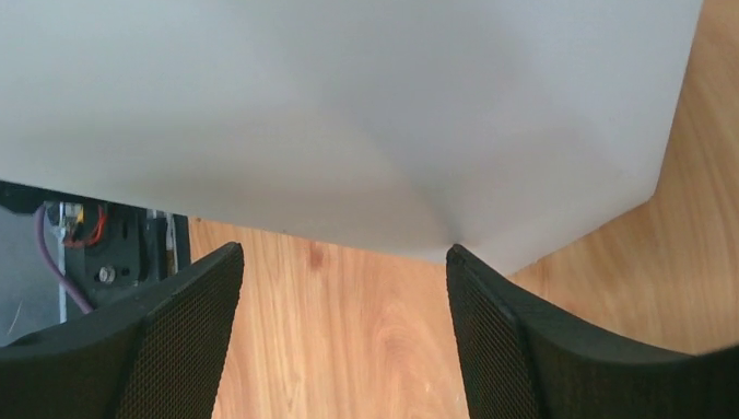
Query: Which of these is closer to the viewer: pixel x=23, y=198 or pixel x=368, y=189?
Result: Pixel x=368, y=189 is in front.
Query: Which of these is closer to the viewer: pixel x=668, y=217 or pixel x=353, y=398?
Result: Pixel x=668, y=217 is in front.
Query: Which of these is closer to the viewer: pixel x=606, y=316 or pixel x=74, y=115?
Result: Pixel x=74, y=115 is in front.
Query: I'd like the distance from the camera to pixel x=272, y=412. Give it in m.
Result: It's about 0.332 metres away.
